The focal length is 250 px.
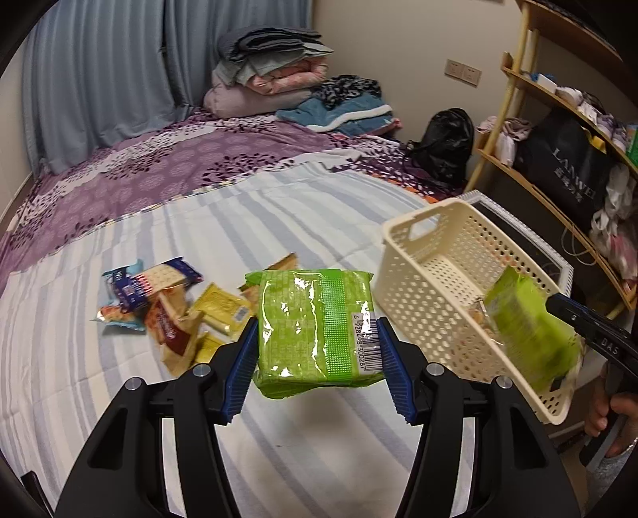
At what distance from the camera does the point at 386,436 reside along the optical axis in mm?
188

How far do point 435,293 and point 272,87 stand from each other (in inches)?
49.92

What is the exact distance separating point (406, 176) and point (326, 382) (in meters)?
0.847

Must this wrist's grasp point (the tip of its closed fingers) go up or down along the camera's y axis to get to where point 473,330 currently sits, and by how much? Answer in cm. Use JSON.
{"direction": "down", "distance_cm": 2.3}

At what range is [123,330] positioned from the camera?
0.235 m

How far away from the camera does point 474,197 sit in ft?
1.982

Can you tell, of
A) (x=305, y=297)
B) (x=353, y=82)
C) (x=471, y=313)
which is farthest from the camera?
(x=353, y=82)

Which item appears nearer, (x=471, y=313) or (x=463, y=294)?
(x=471, y=313)

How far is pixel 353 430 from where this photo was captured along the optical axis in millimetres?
193

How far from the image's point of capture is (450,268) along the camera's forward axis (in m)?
0.355

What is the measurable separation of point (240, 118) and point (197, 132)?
0.790 ft

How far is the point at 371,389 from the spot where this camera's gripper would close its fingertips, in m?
0.147

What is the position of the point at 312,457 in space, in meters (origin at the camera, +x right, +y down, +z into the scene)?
(-0.003, 0.179, 0.172)

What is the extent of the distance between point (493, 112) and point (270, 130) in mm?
966

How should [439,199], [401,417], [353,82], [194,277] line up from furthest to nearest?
1. [353,82]
2. [439,199]
3. [194,277]
4. [401,417]

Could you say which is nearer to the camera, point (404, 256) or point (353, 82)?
point (404, 256)

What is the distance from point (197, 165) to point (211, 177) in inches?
4.58

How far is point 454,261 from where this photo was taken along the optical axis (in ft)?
1.170

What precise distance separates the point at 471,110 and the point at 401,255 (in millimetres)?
1017

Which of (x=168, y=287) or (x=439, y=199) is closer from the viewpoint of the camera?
(x=168, y=287)

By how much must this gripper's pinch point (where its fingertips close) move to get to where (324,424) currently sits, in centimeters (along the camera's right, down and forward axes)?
(0.8, 12.1, 6.6)

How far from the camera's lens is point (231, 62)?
0.852m

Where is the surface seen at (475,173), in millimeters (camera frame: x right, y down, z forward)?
(522, -289, 648)

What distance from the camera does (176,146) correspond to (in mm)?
831

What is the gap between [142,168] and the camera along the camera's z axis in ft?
2.273

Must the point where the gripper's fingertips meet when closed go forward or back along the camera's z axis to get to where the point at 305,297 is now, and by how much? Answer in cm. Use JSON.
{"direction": "back", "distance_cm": 1.9}

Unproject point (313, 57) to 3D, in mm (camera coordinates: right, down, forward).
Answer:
(-17, -1080, 965)
